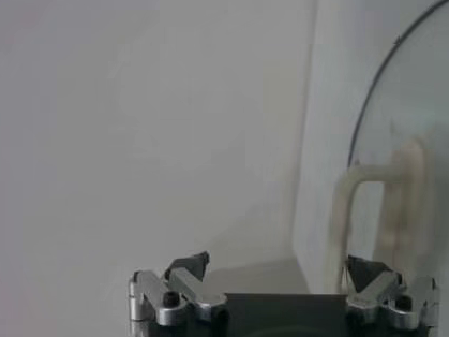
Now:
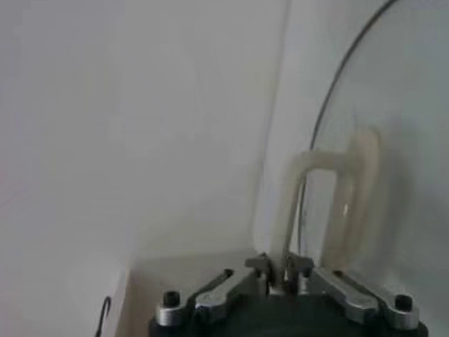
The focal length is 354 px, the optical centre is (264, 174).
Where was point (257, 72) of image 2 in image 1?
[288, 89]
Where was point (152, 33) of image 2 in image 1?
[188, 62]
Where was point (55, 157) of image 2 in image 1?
[105, 183]
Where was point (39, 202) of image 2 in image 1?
[92, 226]
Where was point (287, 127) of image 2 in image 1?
[322, 140]
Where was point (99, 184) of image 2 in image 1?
[145, 205]
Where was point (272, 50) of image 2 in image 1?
[301, 68]
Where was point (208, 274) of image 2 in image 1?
[251, 286]
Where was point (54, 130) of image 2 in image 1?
[103, 158]
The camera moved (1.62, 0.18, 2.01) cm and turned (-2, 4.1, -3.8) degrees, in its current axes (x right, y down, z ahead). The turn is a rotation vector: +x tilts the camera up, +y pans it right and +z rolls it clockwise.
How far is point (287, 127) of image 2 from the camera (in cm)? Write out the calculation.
Same point in image 1: (322, 140)
Lens distortion: small
With the camera's turn undone = (322, 140) rotated by (2, -4.1, 3.8) degrees = (299, 131)
Parallax in x = 299 - 287 = 12 px
Pixels from centre = 299 - 264 = 35 px
Depth = (focal length × move right - pixels from centre × move ahead) / parallax = (354 × 1.62 - 35 × 2.01) / 12 = (573.48 - 70.35) / 12 = 503.13 / 12 = 41.9 cm
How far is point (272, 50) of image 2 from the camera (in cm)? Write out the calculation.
Same point in image 1: (301, 68)
Lens distortion: small
With the camera's turn undone = (301, 68) rotated by (2, -4.1, 3.8) degrees = (283, 57)
Parallax in x = 283 - 272 = 11 px
Pixels from centre = 283 - 264 = 19 px
Depth = (focal length × move right - pixels from centre × move ahead) / parallax = (354 × 1.62 - 19 × 2.01) / 11 = (573.48 - 38.19) / 11 = 535.29 / 11 = 48.7 cm
